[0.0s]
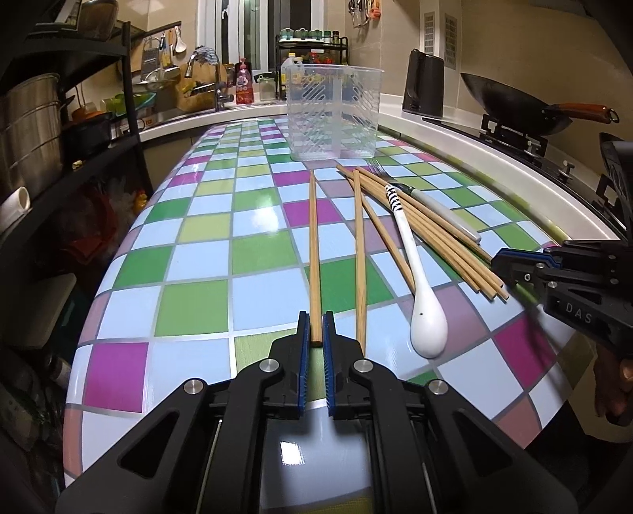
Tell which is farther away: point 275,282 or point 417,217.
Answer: point 417,217
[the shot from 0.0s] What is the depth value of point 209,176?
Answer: 0.308 m
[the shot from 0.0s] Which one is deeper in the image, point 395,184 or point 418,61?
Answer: point 418,61
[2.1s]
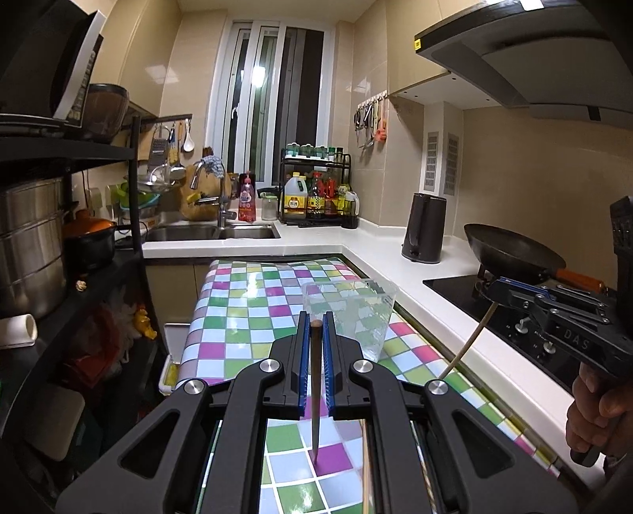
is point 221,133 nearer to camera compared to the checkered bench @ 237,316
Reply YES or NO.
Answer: NO
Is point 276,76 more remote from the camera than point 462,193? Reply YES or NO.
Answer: YES
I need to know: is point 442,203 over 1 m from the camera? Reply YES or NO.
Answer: NO
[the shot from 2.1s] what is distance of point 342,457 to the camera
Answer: 0.232 m
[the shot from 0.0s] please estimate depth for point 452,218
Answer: 0.205 m
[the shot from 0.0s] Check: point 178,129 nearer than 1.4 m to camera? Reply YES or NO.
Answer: YES
